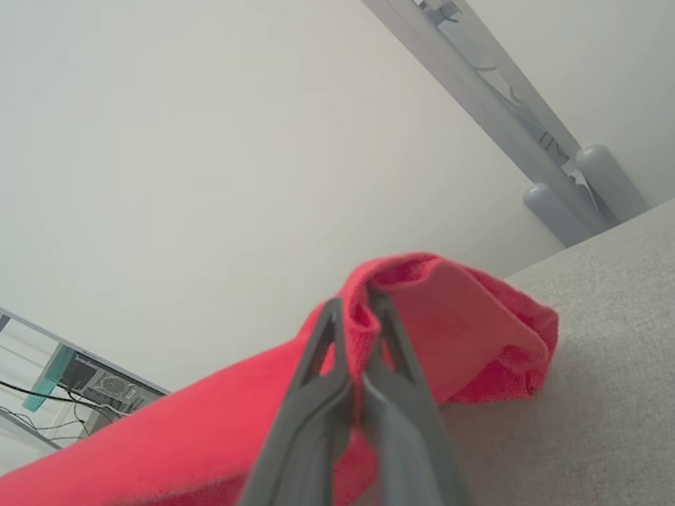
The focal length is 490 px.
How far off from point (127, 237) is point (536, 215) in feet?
1.997

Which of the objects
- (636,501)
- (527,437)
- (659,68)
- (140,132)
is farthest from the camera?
(140,132)

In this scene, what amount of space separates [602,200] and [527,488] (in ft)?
1.524

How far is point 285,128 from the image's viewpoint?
0.602 m

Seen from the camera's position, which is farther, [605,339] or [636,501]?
[605,339]

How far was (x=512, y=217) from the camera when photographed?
2.169 feet

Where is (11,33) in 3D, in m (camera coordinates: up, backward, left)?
(0.249, -0.540, 0.369)

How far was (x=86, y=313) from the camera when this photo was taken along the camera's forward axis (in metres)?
0.934

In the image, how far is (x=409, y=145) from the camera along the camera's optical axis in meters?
0.600

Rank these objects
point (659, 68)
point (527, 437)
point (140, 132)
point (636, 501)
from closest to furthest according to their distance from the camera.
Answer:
1. point (636, 501)
2. point (527, 437)
3. point (659, 68)
4. point (140, 132)

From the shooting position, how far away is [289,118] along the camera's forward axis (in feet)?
1.938

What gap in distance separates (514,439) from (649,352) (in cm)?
8.7

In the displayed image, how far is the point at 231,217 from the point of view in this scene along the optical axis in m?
0.720

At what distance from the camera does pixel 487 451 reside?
11.43 inches

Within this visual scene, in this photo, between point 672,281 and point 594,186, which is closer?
point 672,281

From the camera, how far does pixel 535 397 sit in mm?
288

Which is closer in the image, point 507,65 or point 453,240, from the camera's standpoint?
point 507,65

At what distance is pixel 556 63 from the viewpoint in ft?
1.651

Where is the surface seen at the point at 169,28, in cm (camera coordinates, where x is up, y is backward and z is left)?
(24.3, -51.8, 18.2)

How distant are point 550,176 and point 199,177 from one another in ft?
1.518

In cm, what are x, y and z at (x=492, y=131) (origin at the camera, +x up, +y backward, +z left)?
(14.5, -56.9, -18.5)

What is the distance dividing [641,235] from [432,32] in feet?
0.989

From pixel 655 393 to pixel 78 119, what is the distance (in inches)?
26.09
